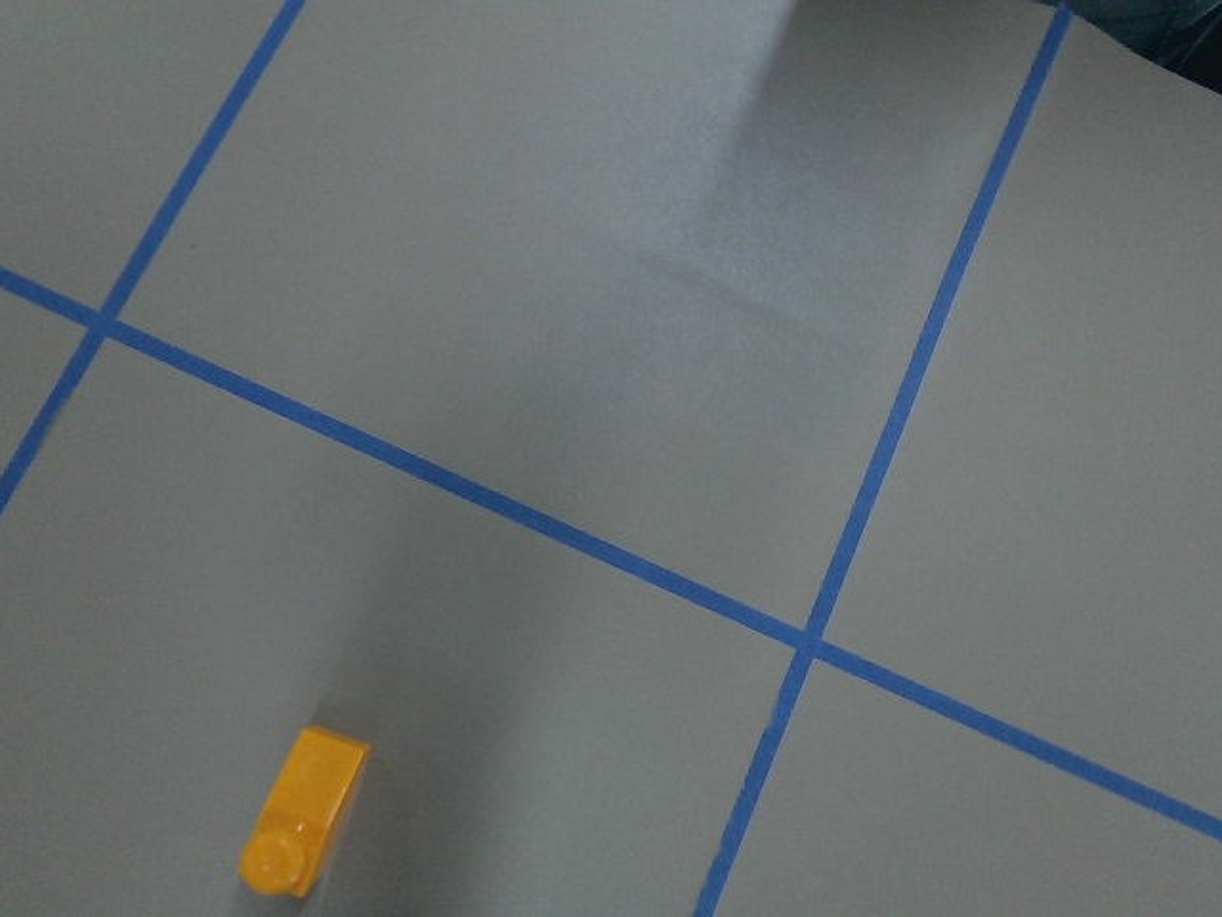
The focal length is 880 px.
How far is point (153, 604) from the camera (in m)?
0.433
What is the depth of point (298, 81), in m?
0.485
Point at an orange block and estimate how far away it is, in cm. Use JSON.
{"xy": [312, 793], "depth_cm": 39.5}
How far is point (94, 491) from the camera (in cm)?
44.0
